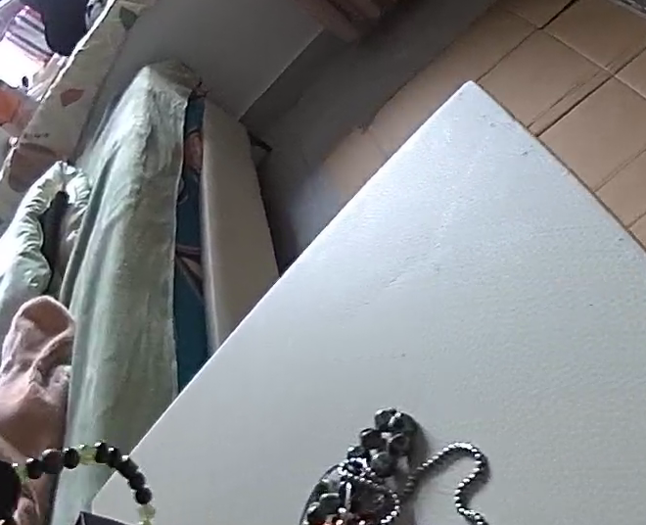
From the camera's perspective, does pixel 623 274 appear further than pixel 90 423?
No

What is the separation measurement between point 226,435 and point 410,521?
15.8 centimetres

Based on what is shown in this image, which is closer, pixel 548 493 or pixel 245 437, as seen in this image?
pixel 548 493

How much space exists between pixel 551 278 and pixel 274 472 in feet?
0.538

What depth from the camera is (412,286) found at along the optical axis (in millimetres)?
267

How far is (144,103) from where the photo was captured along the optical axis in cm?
129.7

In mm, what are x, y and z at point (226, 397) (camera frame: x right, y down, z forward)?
(-59, 79, 355)

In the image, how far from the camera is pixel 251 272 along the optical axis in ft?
3.391

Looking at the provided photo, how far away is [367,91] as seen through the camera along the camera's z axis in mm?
1473

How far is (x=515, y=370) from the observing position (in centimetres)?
20.1

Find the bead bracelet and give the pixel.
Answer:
(93, 503)

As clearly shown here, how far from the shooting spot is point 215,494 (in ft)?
1.040

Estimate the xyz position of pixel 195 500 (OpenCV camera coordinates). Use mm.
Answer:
(-79, 136, 333)

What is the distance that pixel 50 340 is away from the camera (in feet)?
2.467

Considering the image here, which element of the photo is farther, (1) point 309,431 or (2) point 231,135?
(2) point 231,135

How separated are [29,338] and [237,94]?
1.192 m

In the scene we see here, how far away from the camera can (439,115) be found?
0.318 m

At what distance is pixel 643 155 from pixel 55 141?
159.9cm
